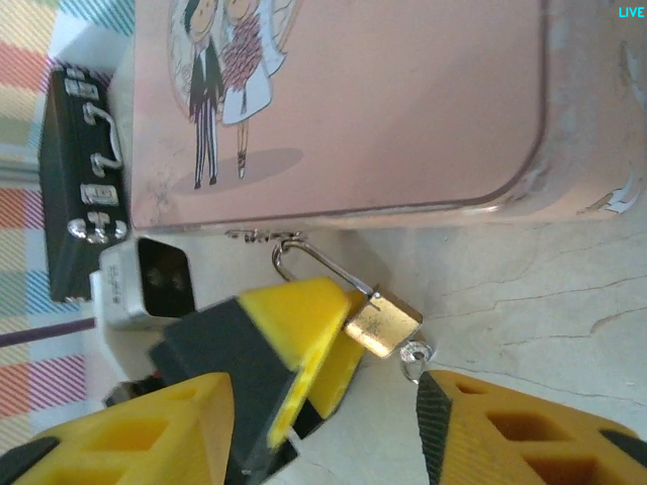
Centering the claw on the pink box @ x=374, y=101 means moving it 12 millimeters to the right and 60 millimeters up.
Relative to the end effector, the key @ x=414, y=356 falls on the right.
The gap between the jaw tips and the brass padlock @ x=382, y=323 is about 96 millimeters.
